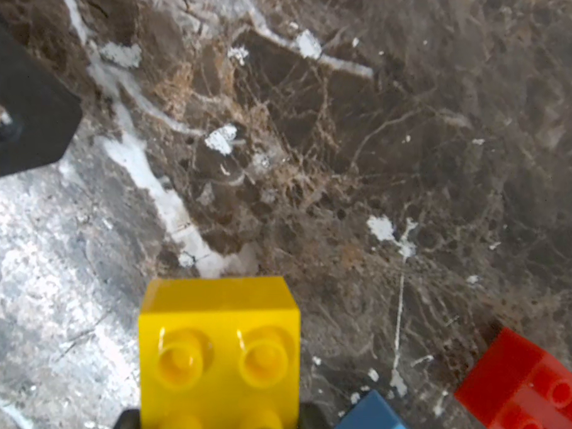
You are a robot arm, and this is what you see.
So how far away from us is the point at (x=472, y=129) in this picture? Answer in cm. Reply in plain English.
The photo places the point at (x=472, y=129) at a depth of 15.8 cm.

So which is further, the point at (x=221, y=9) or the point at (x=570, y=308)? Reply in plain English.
Ranking the point at (x=221, y=9) and the point at (x=570, y=308) by depth, the farther comes out as the point at (x=570, y=308).

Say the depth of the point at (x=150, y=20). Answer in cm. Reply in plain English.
From the lens, the point at (x=150, y=20) is about 12.2 cm away.

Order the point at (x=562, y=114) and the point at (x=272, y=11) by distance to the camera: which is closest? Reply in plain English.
Of the point at (x=272, y=11) and the point at (x=562, y=114), the one nearer the lens is the point at (x=272, y=11).

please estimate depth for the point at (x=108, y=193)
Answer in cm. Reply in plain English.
The estimated depth of the point at (x=108, y=193) from the camera is 12.8 cm.

